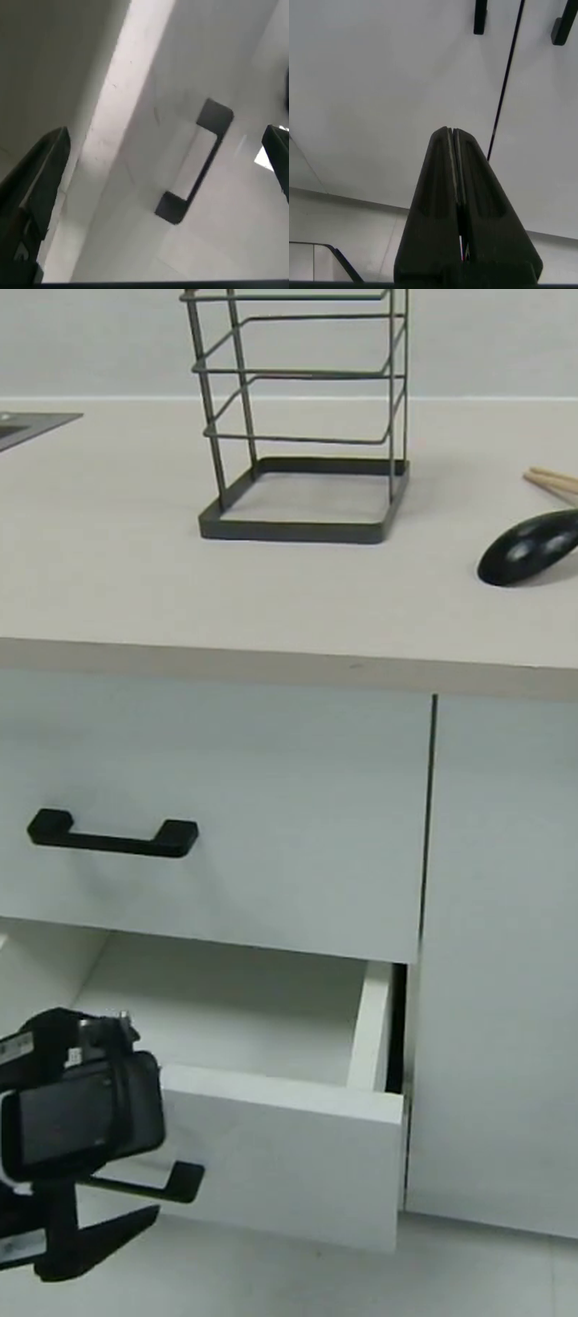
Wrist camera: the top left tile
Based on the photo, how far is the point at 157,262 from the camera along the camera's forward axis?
69.0cm

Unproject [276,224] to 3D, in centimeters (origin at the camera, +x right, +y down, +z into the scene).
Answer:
(28.5, 17.3, 55.9)

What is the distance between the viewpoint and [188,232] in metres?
0.647

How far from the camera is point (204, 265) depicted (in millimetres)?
635

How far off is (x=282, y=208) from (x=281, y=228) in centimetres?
4.4

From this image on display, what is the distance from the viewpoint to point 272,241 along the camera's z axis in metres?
0.565

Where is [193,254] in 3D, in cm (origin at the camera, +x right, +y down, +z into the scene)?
(12.1, 27.4, 64.6)

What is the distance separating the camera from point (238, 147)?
1.906 ft

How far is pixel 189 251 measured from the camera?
2.131 feet

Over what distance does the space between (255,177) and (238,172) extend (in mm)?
37

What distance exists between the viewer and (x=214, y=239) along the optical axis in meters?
0.620

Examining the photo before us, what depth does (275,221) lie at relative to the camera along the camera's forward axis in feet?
1.835

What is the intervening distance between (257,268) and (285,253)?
0.072m

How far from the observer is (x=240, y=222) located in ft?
1.939

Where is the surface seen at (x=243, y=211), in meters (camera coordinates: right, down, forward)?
(0.224, 0.151, 0.587)
